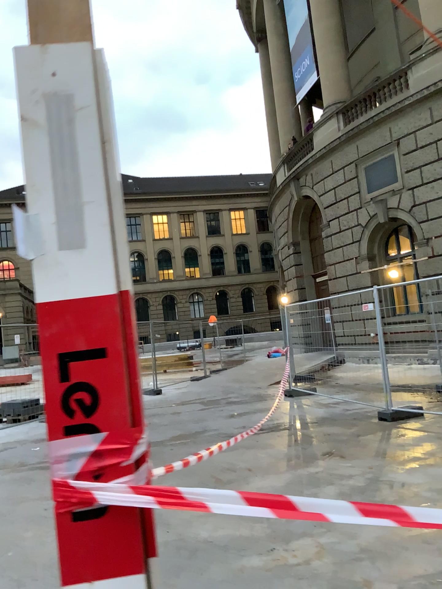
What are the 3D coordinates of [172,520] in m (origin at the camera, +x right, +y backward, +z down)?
(-0.38, -3.92, 1.86)

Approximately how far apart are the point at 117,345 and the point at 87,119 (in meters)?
0.43

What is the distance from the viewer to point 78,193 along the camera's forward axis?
2.91ft

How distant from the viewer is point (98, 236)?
896 mm

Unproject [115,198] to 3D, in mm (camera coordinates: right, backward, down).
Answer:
(-200, -933, -172)

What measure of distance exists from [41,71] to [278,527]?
3.51 m

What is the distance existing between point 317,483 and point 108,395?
13.4 ft

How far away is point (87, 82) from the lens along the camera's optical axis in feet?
3.06

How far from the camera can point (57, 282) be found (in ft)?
2.97

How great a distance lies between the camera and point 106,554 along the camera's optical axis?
0.87 metres

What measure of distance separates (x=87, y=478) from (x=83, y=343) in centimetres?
24

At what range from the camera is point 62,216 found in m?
0.88

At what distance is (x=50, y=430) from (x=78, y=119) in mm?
583

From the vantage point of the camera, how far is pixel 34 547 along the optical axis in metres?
3.46

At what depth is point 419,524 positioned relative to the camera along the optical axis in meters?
3.44

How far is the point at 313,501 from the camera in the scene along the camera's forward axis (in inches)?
159

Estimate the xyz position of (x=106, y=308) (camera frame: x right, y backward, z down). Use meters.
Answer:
(-0.21, -0.90, 0.04)
